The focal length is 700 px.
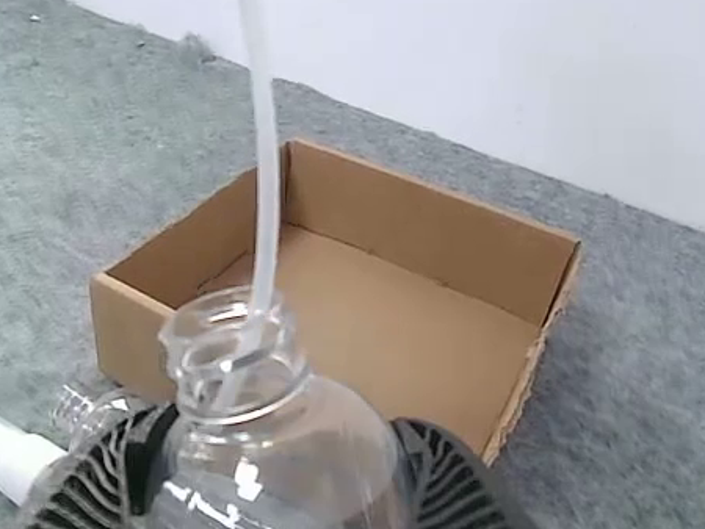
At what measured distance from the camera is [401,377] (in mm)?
340

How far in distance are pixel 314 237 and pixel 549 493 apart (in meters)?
0.19

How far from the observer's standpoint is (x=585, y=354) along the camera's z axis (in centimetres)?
37.1

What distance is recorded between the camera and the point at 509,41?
0.52 metres

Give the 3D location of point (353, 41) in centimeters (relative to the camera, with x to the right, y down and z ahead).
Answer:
(0.0, -18.2, 58.3)

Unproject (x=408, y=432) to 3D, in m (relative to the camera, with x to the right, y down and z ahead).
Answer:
(0.009, 0.028, 0.116)

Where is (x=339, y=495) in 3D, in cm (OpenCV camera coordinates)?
(-0.2, 3.6, 11.0)

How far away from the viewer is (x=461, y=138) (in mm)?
581

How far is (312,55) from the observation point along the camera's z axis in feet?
2.00

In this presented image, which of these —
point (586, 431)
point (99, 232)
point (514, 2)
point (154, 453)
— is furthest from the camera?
point (514, 2)

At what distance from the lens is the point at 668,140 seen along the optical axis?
501 millimetres

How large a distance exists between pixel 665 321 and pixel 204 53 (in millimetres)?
422

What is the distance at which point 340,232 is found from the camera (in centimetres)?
41.1

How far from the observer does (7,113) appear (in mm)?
494

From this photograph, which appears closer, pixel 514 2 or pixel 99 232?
pixel 99 232

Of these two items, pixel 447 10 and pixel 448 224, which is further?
pixel 447 10

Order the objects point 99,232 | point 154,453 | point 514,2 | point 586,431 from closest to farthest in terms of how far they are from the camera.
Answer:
point 154,453
point 586,431
point 99,232
point 514,2

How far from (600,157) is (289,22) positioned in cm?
27.6

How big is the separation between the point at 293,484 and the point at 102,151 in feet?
1.34

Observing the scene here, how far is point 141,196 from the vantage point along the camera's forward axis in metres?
0.43

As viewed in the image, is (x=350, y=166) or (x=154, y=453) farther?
(x=350, y=166)

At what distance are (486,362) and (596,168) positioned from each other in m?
0.25

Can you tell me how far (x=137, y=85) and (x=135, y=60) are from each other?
0.157 ft
